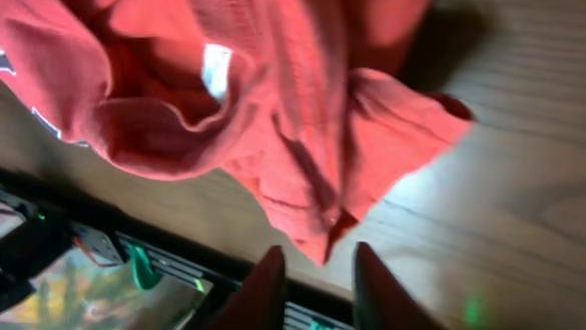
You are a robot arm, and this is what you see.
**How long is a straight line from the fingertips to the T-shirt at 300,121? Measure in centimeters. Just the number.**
5.8

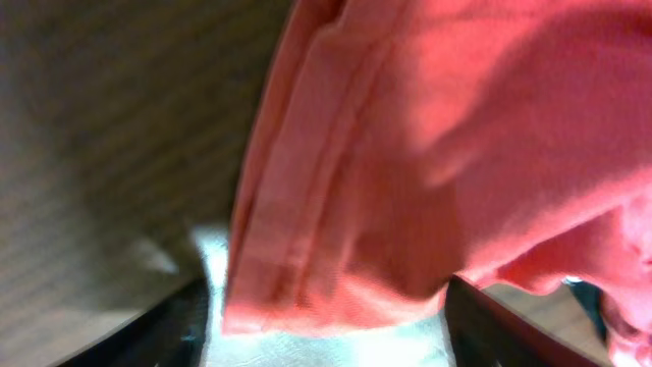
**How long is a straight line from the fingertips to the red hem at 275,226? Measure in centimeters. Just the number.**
2.7

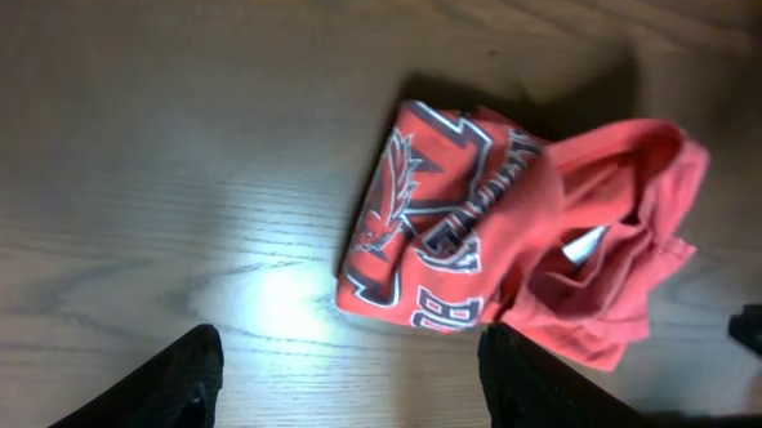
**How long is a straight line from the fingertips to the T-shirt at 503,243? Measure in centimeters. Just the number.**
18.8

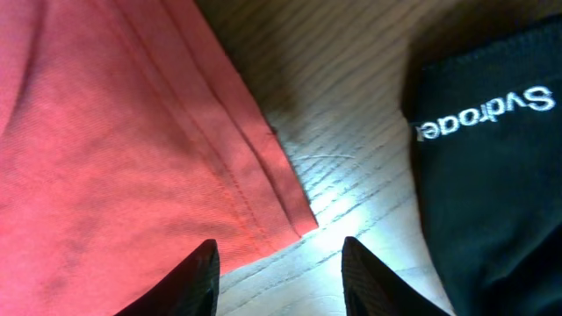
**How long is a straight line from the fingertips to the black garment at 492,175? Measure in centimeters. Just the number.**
9.5

